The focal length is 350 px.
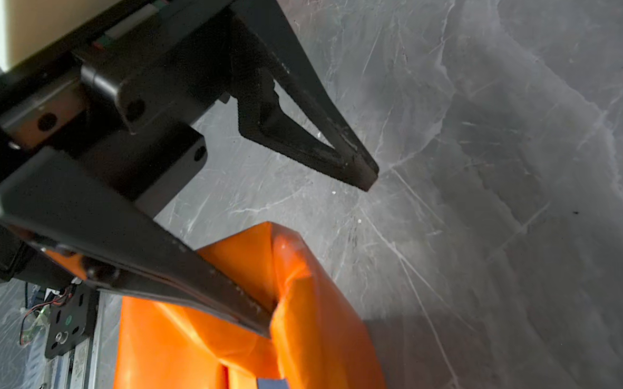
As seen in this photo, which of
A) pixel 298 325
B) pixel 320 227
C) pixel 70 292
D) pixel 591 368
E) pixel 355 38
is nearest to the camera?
pixel 298 325

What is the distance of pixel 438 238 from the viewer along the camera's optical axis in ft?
0.778

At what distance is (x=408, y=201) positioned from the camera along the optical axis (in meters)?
0.262

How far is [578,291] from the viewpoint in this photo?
7.12 inches

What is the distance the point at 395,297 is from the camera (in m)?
0.234

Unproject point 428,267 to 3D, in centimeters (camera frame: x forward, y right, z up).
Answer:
(23.2, 7.9, -4.6)

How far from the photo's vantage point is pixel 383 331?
0.228 meters

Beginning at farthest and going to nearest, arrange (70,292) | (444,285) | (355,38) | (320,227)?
1. (70,292)
2. (355,38)
3. (320,227)
4. (444,285)

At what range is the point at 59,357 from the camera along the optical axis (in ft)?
1.346

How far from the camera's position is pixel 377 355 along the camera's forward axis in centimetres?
22.2

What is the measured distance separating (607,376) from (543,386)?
0.093 feet

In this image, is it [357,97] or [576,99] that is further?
[357,97]

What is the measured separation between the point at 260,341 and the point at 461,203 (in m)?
0.173

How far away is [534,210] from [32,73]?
0.246 m

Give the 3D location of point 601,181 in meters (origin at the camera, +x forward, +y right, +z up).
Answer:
(0.199, 0.170, 0.007)

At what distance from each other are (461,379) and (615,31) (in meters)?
0.242

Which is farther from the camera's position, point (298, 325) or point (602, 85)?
point (602, 85)

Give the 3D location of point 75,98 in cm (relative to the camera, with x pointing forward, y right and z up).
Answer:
(11.7, -7.4, 2.8)

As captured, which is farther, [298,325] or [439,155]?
[439,155]

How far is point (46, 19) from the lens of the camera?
4.56 inches

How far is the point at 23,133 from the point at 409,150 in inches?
9.48

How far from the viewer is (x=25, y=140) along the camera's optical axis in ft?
0.360

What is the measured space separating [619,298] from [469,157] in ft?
0.391
